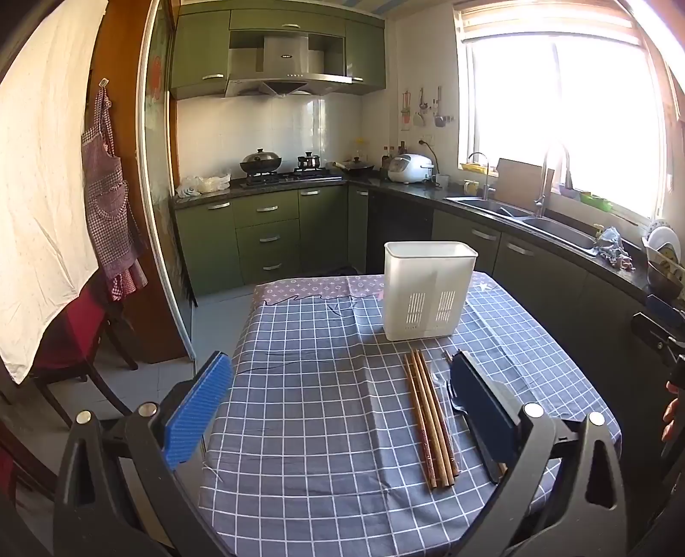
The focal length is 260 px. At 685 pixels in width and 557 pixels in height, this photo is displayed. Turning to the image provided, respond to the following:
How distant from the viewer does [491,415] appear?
0.230 feet

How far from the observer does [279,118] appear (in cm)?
195.1

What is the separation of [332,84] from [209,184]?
1229 millimetres

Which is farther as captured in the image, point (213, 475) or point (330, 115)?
point (330, 115)

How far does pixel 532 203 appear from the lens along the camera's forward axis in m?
1.129

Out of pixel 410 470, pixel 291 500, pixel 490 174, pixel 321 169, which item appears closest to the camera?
pixel 291 500

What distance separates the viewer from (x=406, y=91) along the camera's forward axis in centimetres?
176.6

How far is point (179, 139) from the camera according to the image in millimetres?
1623

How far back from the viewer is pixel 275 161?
5.888ft

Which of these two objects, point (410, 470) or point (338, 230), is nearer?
point (410, 470)

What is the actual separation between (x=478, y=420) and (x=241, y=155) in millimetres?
2335

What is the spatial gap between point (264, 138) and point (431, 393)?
2.274 metres

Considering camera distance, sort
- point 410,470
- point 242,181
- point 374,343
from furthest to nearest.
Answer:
1. point 242,181
2. point 374,343
3. point 410,470

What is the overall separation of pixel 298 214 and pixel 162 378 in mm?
1428

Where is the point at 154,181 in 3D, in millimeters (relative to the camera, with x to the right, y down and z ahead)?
(-992, -518, 1064)

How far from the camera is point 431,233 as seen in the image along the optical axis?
4.253ft

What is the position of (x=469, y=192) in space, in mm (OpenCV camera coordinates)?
(781, -530, 1438)

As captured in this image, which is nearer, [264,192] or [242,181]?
[264,192]

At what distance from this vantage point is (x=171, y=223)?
1433 millimetres

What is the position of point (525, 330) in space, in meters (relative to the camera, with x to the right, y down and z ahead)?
(0.378, 0.107, 0.442)

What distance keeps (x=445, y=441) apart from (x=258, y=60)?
100.32 inches

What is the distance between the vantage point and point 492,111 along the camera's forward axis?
131.5 centimetres

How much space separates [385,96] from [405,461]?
98.91 inches
